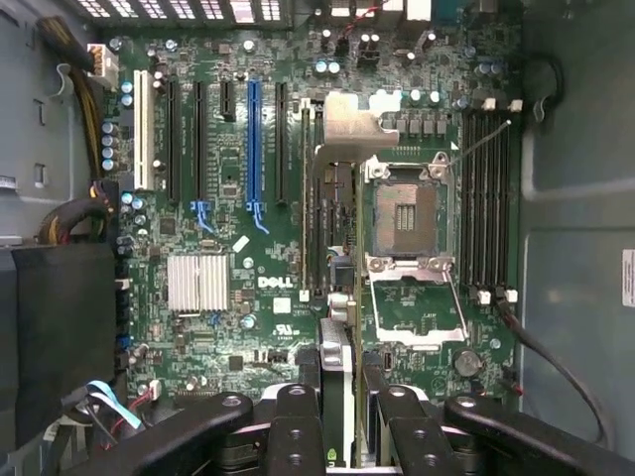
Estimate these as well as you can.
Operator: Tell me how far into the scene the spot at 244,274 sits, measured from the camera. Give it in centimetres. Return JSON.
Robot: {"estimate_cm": 30.1}
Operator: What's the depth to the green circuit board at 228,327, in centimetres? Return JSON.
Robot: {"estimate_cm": 30.2}
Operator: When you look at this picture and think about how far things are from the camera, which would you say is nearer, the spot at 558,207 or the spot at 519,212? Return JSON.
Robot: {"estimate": "spot at 558,207"}
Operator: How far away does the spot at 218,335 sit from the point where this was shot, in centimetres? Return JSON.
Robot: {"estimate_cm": 30.2}
